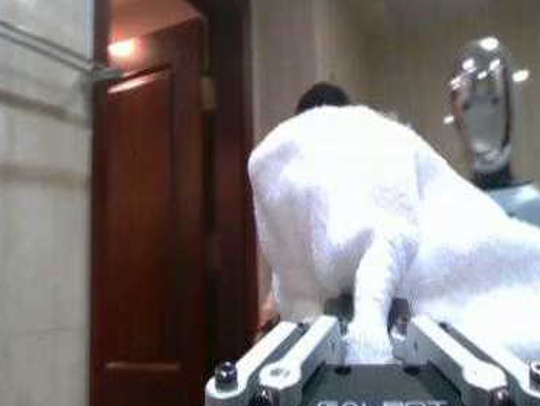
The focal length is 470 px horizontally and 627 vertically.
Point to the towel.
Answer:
(381, 223)

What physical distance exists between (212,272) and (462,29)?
1749 mm

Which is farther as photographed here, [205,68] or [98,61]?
[205,68]

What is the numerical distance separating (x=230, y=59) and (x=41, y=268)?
101.8 centimetres

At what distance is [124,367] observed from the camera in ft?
6.699

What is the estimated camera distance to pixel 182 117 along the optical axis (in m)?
1.989

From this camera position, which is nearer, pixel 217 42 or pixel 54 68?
pixel 54 68

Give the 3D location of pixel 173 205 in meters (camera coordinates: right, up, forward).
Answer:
(-0.379, -0.003, 1.984)

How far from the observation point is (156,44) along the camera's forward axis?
2.055 meters

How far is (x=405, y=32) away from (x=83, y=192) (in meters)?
2.034

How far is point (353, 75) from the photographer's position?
2.322 metres

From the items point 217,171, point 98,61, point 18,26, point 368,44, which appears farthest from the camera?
point 368,44

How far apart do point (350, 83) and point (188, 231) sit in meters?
0.989

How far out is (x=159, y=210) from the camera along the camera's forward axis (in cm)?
201.2

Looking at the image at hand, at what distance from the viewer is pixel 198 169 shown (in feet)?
6.385

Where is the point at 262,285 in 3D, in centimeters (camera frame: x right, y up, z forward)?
(-2.4, -24.0, 190.6)

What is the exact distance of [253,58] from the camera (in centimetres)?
196.8

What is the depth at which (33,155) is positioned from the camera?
1124 millimetres
